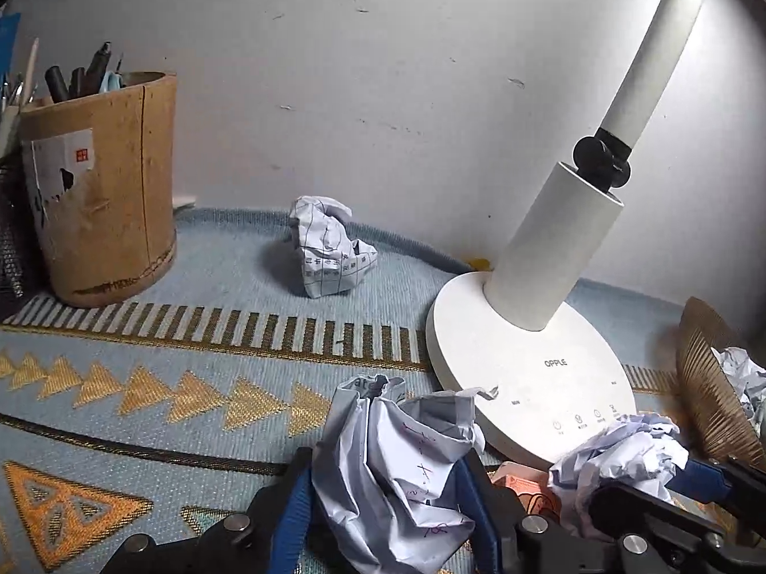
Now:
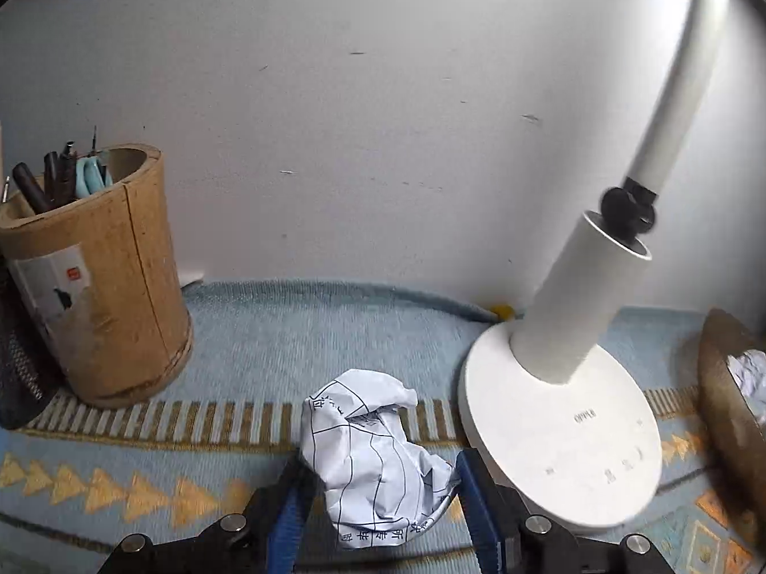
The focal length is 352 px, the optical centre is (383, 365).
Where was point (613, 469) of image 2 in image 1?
[584, 416]
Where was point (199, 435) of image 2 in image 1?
[164, 333]
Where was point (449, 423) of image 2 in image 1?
[414, 349]
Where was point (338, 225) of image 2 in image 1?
[327, 161]
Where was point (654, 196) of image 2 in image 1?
[628, 150]
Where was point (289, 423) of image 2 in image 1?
[253, 330]
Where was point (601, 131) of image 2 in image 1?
[584, 102]
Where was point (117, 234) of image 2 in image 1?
[128, 126]
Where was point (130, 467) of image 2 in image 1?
[91, 358]
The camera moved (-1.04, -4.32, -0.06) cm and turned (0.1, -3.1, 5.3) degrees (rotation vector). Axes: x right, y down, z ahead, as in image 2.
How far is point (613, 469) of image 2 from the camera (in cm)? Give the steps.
Match in image 1: (584, 416)
Lens distortion: too large to triangulate
Depth: about 17.1 cm
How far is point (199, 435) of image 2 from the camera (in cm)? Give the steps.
Match in image 1: (164, 333)
Lens distortion: too large to triangulate
Depth: about 16.4 cm
